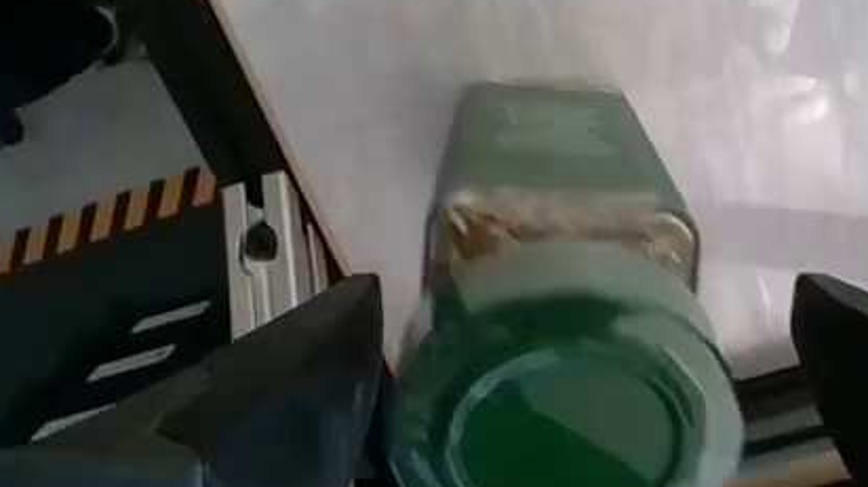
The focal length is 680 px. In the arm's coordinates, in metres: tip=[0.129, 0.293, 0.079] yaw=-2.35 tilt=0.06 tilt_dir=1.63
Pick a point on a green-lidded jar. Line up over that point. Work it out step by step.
Green-lidded jar: pixel (563, 355)
Where the gripper would land: (588, 302)
Gap right in the image ≈ -0.004 m
Gap up in the image ≈ 0.010 m, ignoring height (the point only appears below the landing spot because of the viewpoint)
Image right, in the arm's axes = (cos(yaw), sin(yaw)) = (cos(-2.35), sin(-2.35)) = (-0.703, -0.711)
Image up, in the arm's axes = (-sin(yaw), cos(yaw)) = (0.711, -0.703)
Move = gap right × image right + gap up × image up = -0.004 × (-0.703, -0.711) + 0.010 × (0.711, -0.703) = (0.010, -0.004) m
New position = tip + move = (0.129, 0.293) + (0.010, -0.004) = (0.139, 0.289) m
Length of the move = √(0.010² + (-0.004)²) = 0.011 m
Lined up already (within 0.02 m)? 0.011 < 0.02, so yes
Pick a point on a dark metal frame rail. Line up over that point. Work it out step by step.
Dark metal frame rail: pixel (163, 15)
Where the gripper would land: (588, 302)
Gap right in the image ≈ -0.106 m
Gap up in the image ≈ 0.032 m
Image right, in the arm's axes = (cos(yaw), sin(yaw)) = (cos(-2.35), sin(-2.35)) = (-0.703, -0.711)
Image up, in the arm's axes = (-sin(yaw), cos(yaw)) = (0.711, -0.703)
Move = gap right × image right + gap up × image up = -0.106 × (-0.703, -0.711) + 0.032 × (0.711, -0.703) = (0.097, 0.053) m
New position = tip + move = (0.129, 0.293) + (0.097, 0.053) = (0.226, 0.346) m
Length of the move = √(0.097² + 0.053²) = 0.111 m
Lined up already (within 0.02 m)? 0.111 ≥ 0.02, so no
